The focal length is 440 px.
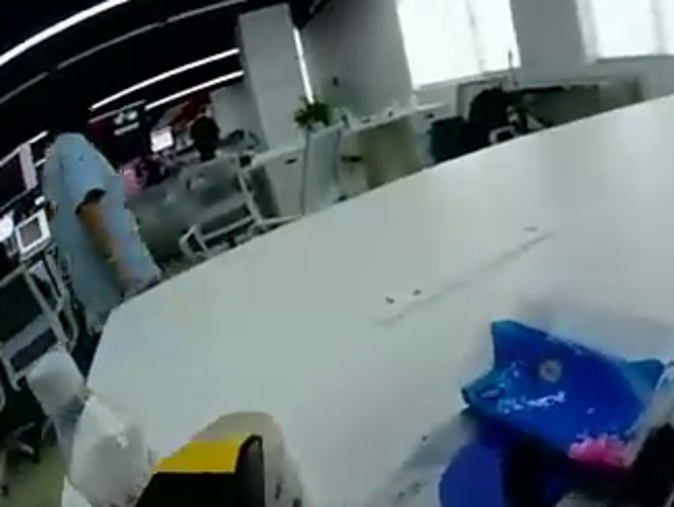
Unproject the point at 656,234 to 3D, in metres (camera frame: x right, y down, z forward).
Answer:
(0.383, -0.024, 0.428)

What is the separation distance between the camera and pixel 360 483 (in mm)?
282

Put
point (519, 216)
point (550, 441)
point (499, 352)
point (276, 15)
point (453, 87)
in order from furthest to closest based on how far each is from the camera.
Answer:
1. point (276, 15)
2. point (453, 87)
3. point (519, 216)
4. point (499, 352)
5. point (550, 441)

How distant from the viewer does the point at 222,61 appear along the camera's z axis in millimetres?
5846

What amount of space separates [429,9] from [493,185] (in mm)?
3761

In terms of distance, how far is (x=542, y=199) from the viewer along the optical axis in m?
0.659

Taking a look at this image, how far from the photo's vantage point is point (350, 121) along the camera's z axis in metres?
3.377

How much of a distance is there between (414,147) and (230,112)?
3.817m

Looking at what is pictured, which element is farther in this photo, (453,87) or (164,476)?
(453,87)

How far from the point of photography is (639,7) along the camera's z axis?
1.882 metres

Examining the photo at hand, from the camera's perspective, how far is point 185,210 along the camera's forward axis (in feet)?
9.619

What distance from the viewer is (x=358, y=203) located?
39.59 inches

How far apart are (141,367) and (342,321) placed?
13.07 inches

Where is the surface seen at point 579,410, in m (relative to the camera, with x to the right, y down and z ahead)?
(0.136, 0.095, 0.216)

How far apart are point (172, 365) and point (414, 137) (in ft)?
9.707

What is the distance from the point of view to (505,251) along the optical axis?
53.0cm

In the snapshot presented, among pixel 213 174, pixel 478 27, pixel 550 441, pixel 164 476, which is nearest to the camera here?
pixel 164 476

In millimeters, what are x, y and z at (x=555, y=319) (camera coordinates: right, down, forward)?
(139, 44, 255)

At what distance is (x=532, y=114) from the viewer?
265.5cm

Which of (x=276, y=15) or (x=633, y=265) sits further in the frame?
(x=276, y=15)

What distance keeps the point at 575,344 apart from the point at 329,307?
0.359 m

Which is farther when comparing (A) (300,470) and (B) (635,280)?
(B) (635,280)

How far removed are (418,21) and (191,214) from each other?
291.6cm
